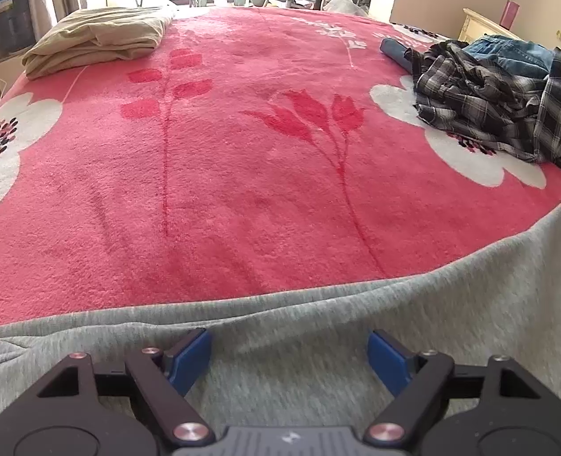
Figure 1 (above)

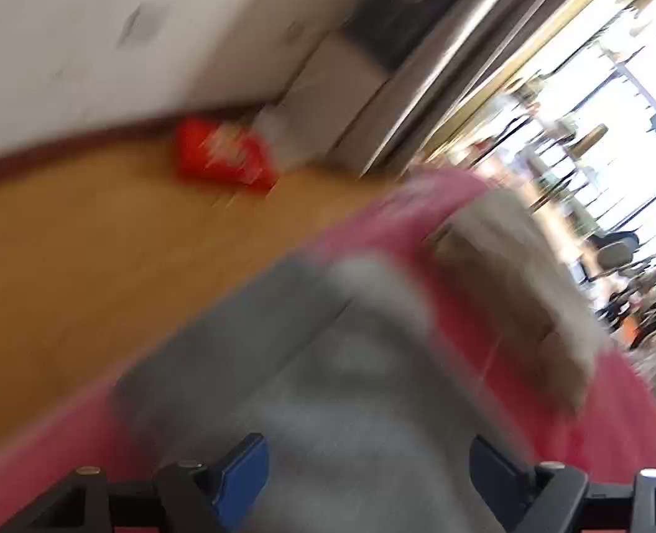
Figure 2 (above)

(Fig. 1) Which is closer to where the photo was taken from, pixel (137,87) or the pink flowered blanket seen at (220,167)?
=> The pink flowered blanket seen at (220,167) is closest.
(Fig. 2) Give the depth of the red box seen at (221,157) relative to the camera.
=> About 1.084 metres from the camera.
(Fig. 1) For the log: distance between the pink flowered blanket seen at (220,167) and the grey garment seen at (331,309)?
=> 0.145 metres or so.
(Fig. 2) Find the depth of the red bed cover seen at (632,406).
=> Maybe 0.546 metres.
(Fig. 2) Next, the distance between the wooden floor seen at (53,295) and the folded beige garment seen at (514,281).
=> Estimated: 0.718 metres.
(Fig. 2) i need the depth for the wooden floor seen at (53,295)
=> About 0.704 metres.
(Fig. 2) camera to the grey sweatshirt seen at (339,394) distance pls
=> Looks like 0.251 metres.
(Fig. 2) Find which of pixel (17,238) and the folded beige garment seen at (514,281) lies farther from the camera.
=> Pixel (17,238) is the farther one.
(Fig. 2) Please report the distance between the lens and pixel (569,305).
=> The camera is 0.474 metres from pixel (569,305).
